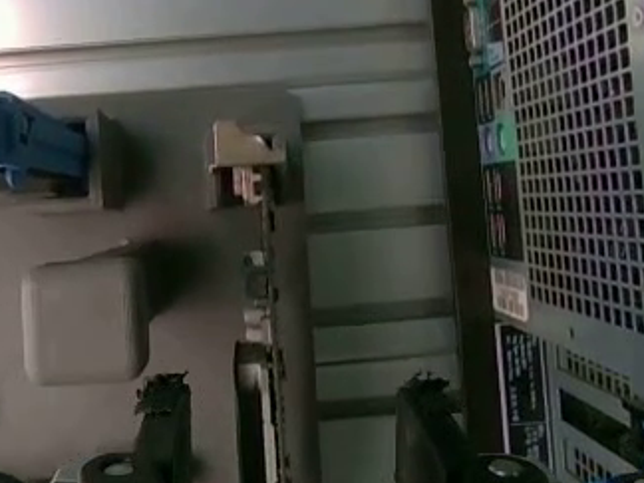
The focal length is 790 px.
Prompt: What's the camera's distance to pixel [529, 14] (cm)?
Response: 26.3 cm

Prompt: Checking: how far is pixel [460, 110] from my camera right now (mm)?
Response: 321 mm

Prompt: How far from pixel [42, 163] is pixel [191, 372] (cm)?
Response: 13.6 cm

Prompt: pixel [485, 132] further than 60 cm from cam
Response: no

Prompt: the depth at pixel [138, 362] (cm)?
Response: 19.0 cm

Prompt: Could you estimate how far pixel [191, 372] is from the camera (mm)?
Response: 329 mm

